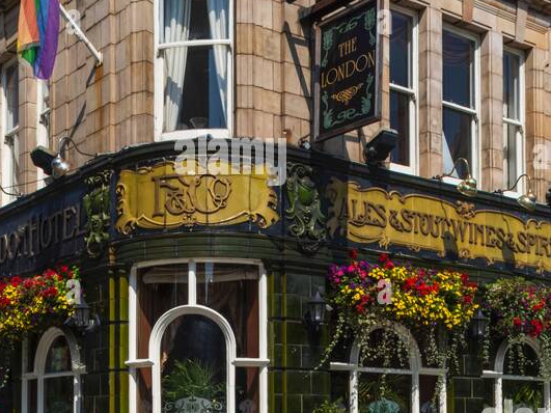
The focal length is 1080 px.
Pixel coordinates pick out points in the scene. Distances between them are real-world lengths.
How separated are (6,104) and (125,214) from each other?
547 cm

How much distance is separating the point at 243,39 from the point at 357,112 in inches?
66.1

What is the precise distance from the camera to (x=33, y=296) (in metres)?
13.9

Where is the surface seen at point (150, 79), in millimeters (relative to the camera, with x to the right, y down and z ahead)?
(-1497, -1525, 12902)

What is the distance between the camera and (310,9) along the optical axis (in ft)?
42.7

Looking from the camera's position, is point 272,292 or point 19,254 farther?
point 19,254

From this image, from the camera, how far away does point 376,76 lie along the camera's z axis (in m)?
11.8

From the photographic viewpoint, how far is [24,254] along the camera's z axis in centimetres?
1498

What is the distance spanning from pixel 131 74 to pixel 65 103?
1990 mm

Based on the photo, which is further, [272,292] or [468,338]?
[468,338]

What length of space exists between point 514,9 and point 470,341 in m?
5.09

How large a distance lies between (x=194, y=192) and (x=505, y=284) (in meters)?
4.92

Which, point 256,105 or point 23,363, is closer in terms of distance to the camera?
point 256,105

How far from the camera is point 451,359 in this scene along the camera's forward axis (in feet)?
47.1

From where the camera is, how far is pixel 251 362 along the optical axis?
1225cm

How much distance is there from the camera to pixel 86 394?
13.1 meters

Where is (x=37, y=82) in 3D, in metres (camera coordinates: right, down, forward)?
(-3.50, -1.82, 15.75)

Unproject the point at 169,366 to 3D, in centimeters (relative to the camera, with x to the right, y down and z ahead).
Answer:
(-123, 186, 1247)

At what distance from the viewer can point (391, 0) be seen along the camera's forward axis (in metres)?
14.5

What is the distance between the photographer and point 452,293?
13.9 meters

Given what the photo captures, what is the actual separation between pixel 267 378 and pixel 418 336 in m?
2.64
